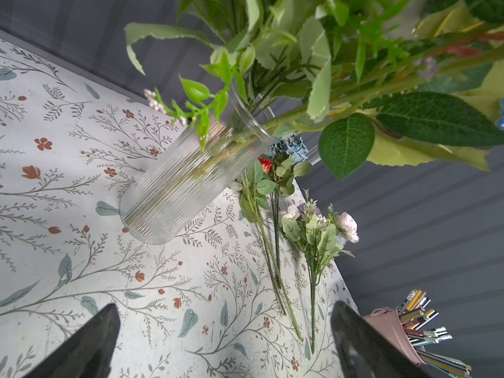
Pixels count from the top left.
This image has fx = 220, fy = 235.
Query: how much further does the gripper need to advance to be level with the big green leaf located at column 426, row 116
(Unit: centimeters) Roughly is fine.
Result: Approx. 6 cm
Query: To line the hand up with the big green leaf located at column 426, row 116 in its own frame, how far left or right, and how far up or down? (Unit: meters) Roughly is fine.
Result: 0.11 m to the right and 0.07 m up
